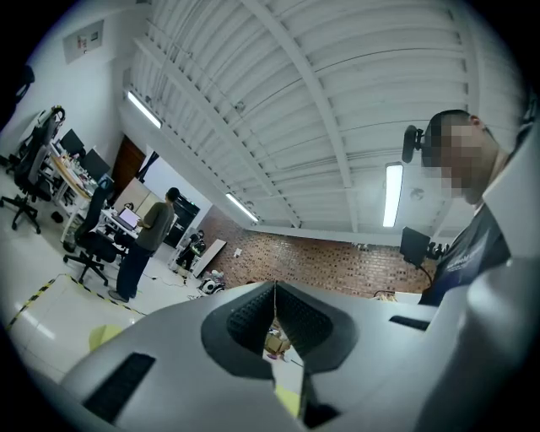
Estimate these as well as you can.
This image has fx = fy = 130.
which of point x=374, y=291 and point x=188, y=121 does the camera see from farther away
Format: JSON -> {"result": "point x=188, y=121"}
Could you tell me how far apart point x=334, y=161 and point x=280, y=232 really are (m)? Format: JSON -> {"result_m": 2.60}
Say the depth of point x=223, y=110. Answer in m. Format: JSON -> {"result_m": 1.58}
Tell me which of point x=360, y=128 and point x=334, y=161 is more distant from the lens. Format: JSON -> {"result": "point x=334, y=161"}
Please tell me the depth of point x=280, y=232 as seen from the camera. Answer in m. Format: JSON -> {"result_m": 3.84}
